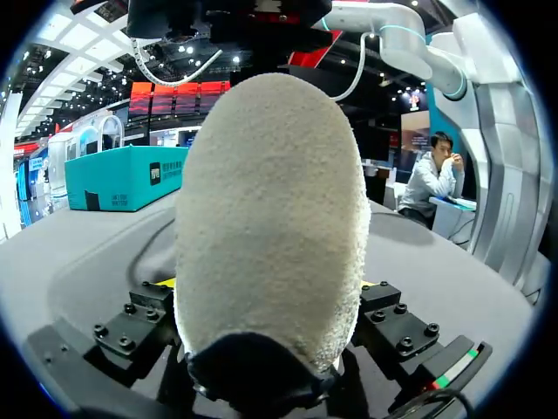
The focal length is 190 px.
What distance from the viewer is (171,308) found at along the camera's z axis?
65 mm

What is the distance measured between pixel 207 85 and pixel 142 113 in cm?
220.1

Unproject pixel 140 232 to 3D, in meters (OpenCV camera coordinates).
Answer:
(-0.203, 0.036, 0.230)

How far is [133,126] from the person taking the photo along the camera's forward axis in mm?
4031

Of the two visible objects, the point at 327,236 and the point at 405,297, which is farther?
the point at 405,297

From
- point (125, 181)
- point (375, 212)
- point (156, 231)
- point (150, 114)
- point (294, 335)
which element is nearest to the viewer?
point (294, 335)

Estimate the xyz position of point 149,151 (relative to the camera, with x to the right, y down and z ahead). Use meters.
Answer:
(-0.293, -0.137, 0.352)

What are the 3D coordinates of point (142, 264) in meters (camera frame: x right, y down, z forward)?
(-0.141, 0.060, 0.157)

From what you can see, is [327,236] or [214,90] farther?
[214,90]

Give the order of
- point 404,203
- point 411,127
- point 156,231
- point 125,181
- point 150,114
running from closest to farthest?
point 156,231 → point 125,181 → point 404,203 → point 411,127 → point 150,114

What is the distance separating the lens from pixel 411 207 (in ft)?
3.882

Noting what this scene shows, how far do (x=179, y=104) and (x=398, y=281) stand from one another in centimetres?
604.5

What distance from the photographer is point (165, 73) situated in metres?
3.740

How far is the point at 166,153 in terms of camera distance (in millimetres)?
441

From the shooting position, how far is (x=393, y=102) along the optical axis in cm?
380.1

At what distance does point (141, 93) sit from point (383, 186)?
668.9cm

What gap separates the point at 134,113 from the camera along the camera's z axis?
3.909m

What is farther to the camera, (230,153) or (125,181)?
(125,181)

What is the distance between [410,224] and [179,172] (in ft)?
2.192

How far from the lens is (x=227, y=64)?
416.0 centimetres

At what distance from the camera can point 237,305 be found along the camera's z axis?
0.048m

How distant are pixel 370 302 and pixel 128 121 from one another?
6.532 m

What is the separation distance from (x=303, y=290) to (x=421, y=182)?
1507mm
